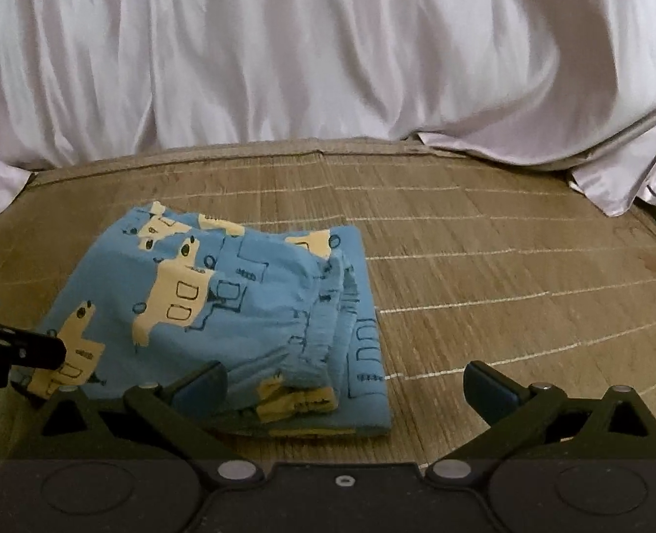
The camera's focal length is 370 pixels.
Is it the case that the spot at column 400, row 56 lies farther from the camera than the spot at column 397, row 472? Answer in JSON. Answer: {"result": true}
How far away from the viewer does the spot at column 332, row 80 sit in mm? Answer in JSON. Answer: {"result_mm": 465}
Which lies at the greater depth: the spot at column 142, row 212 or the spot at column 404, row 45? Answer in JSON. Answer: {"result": "spot at column 404, row 45"}
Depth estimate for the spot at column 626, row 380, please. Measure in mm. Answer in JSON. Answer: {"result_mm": 198}
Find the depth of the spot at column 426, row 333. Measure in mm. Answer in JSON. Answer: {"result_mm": 237}
